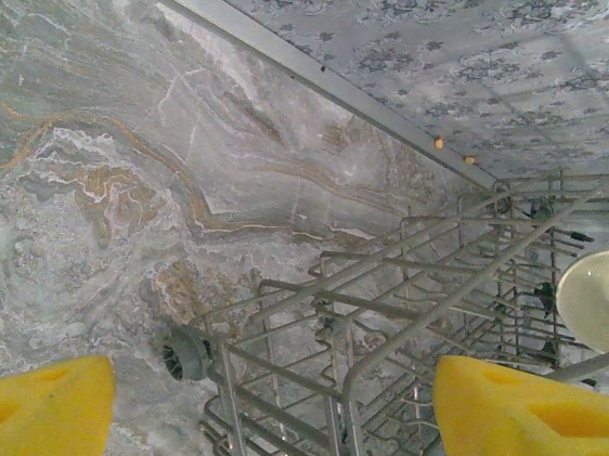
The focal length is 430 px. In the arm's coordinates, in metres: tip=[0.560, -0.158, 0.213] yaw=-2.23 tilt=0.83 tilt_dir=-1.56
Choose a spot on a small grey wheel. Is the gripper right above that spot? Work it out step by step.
Small grey wheel: at (186, 354)
Where the gripper would land: (54, 292)
Error right in the image ≈ 0.067 m
Error up in the image ≈ -0.039 m
Image right, in the arm's axes = (cos(yaw), sin(yaw)) = (cos(-2.23), sin(-2.23)) = (-0.612, -0.790)
Image up, in the arm's axes = (-sin(yaw), cos(yaw)) = (0.790, -0.612)
Move = error right × image right + error up × image up = 0.067 × (-0.612, -0.790) + (-0.039) × (0.790, -0.612) = (-0.072, -0.029) m
New position = tip + move = (0.560, -0.158) + (-0.072, -0.029) = (0.488, -0.187) m
Distance to move = √((-0.072)² + (-0.029)²) = 0.078 m
Lined up (within 0.02 m)? 0.078 ≥ 0.02, so no
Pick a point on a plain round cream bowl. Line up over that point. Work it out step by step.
Plain round cream bowl: at (583, 285)
Where the gripper would land: (54, 292)
Error right in the image ≈ 0.435 m
Error up in the image ≈ -0.017 m
Image right, in the arm's axes = (cos(yaw), sin(yaw)) = (cos(-2.23), sin(-2.23)) = (-0.612, -0.790)
Image up, in the arm's axes = (-sin(yaw), cos(yaw)) = (0.790, -0.612)
Move = error right × image right + error up × image up = 0.435 × (-0.612, -0.790) + (-0.017) × (0.790, -0.612) = (-0.280, -0.333) m
New position = tip + move = (0.560, -0.158) + (-0.280, -0.333) = (0.280, -0.491) m
Distance to move = √((-0.280)² + (-0.333)²) = 0.435 m
Already lined up (within 0.02 m)? 0.435 ≥ 0.02, so no
